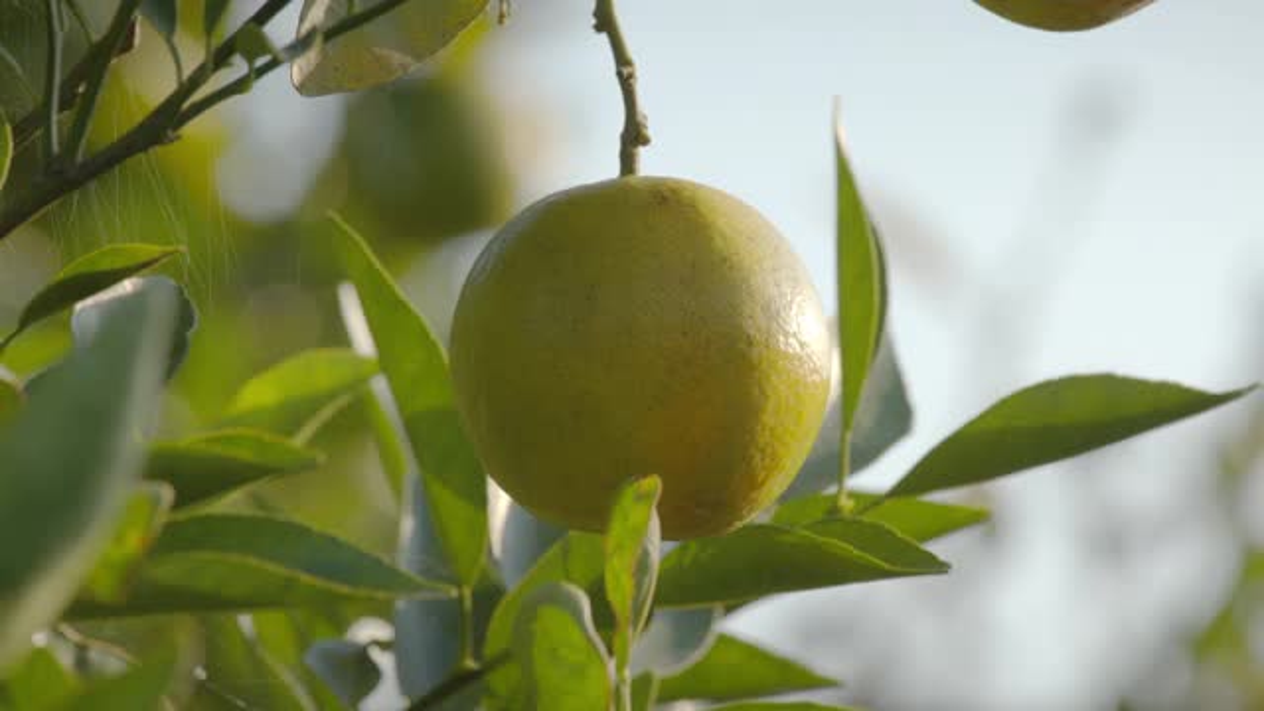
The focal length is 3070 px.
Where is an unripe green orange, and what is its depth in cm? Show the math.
Pixel: (640, 356)
Endpoints: (455, 324), (826, 384)
Size in the image = √((826 − 455)² + (384 − 324)²) = 376 px
Physical size ≈ 7.3 cm
Distance from the camera = focal length × physical size ÷ size in the image = 3070 × 7.3 ÷ 376 = 59.6 cm
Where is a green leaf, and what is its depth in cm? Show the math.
Pixel: (257, 569)
Endpoints: (72, 613), (443, 585)
Size in the image = √((443 − 72)² + (613 − 585)²) = 372 px
Physical size ≈ 6.4 cm
Distance from the camera = focal length × physical size ÷ size in the image = 3070 × 6.4 ÷ 372 = 52.8 cm
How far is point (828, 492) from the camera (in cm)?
70.3
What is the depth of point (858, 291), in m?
0.672
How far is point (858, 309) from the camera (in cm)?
67.3
